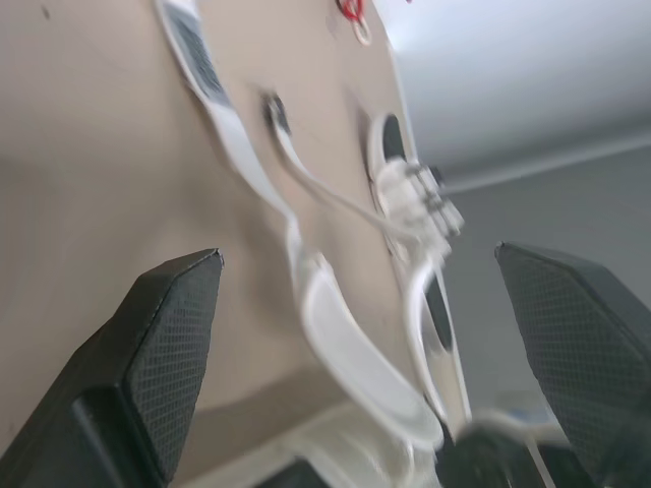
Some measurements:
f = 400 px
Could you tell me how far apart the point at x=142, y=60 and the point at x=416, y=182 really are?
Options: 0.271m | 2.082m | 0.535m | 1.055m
0.271m
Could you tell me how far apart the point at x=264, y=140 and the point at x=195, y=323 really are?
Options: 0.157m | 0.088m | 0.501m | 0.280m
0.157m
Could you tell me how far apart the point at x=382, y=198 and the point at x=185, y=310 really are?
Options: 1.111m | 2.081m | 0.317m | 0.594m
0.317m
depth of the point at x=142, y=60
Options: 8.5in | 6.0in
6.0in
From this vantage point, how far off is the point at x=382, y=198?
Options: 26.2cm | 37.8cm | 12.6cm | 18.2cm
37.8cm
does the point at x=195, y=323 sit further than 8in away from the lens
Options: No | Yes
No
